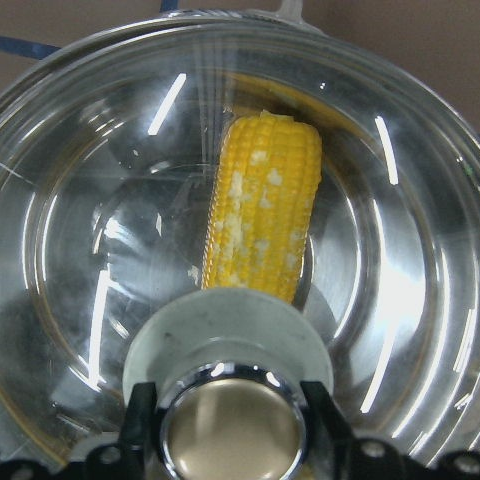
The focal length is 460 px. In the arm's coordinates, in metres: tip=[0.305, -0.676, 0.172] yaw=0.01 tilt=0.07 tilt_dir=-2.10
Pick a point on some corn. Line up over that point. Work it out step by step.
Corn: pixel (267, 180)
Where the gripper would land: (228, 410)
Offset right in the picture ~ 0.022 m
Offset up in the picture ~ 0.077 m
Picture right, in the arm's axes = (cos(yaw), sin(yaw)) = (cos(0.01), sin(0.01)) = (1.000, 0.010)
Picture up, in the arm's axes = (-sin(yaw), cos(yaw)) = (-0.010, 1.000)
Move = offset right * picture right + offset up * picture up = 0.022 * (1.000, 0.010) + 0.077 * (-0.010, 1.000) = (0.021, 0.077) m
Target = tip + move = (0.305, -0.676) + (0.021, 0.077) = (0.326, -0.599) m
Length of the move = sqrt(0.021**2 + 0.077**2) = 0.080 m
Lined up before moving (within 0.02 m)? 0.080 >= 0.02, so no
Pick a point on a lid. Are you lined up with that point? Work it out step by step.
Lid: pixel (65, 230)
Where the gripper would land: (228, 410)
Offset right in the picture ~ -0.090 m
Offset up in the picture ~ 0.048 m
Picture right, in the arm's axes = (cos(yaw), sin(yaw)) = (cos(0.01), sin(0.01)) = (1.000, 0.010)
Picture up, in the arm's axes = (-sin(yaw), cos(yaw)) = (-0.010, 1.000)
Move = offset right * picture right + offset up * picture up = -0.090 * (1.000, 0.010) + 0.048 * (-0.010, 1.000) = (-0.090, 0.047) m
Target = tip + move = (0.305, -0.676) + (-0.090, 0.047) = (0.215, -0.629) m
Length of the move = sqrt((-0.090)**2 + 0.047**2) = 0.102 m
Lined up (within 0.02 m)? 0.102 >= 0.02, so no
